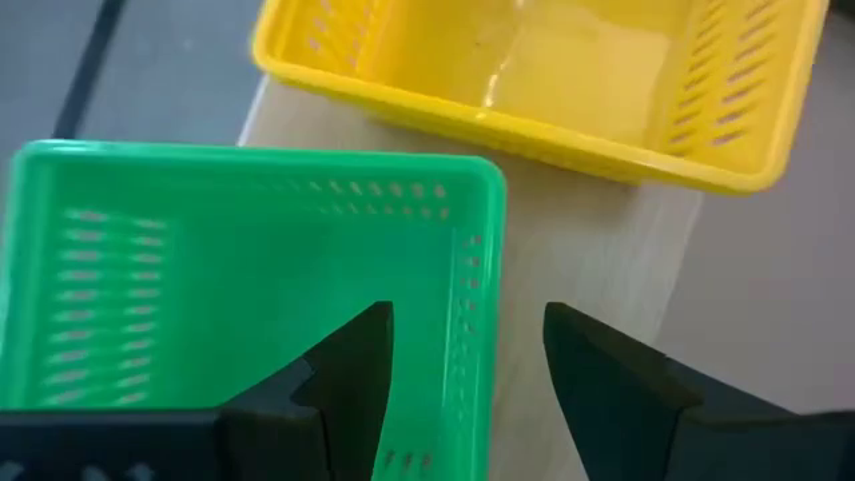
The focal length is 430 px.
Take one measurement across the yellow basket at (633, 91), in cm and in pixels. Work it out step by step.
True size ≈ 13.7 cm
Opposite edges: (333, 96), (803, 96)
Apparent size = 803 − 333 = 470 px
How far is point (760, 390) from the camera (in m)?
0.314
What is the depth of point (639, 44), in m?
0.193
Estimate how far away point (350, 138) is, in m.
0.203
